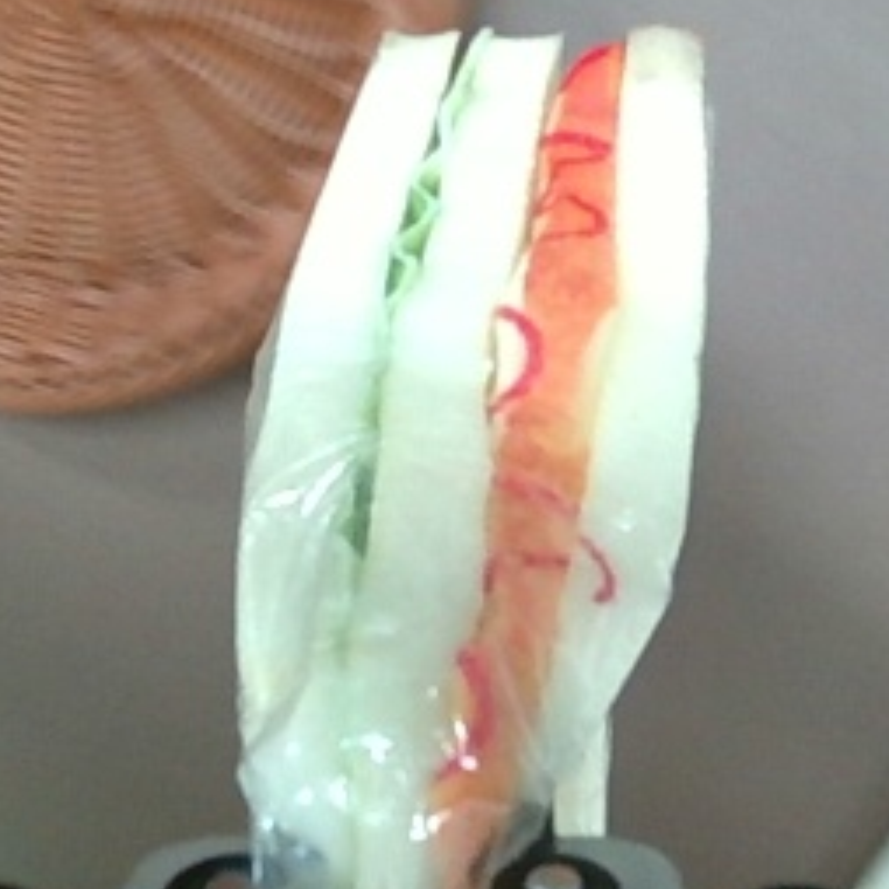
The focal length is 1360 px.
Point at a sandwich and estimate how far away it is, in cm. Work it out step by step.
Location: (474, 498)
Edges: (239, 535), (674, 575)
Size in pixels = sqrt((674 - 239)**2 + (575 - 535)**2) = 437 px
True size ~ 4.7 cm
Distance from the camera = focal length * true size / size in pixels = 1360 * 4.7 / 437 = 14.6 cm
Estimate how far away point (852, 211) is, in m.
0.456
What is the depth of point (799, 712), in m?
0.481
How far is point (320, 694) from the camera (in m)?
0.132
